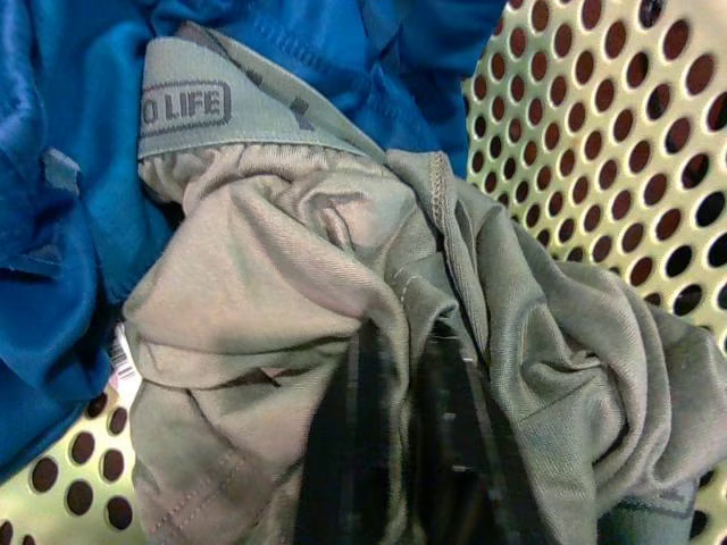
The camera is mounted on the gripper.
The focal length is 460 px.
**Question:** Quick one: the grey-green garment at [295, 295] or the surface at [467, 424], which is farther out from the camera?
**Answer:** The grey-green garment at [295, 295]

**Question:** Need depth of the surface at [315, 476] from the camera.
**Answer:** 69 millimetres

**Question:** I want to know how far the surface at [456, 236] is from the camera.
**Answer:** 114 millimetres

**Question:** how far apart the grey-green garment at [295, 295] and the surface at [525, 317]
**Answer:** 53 millimetres

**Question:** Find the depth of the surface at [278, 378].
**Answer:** 106 millimetres

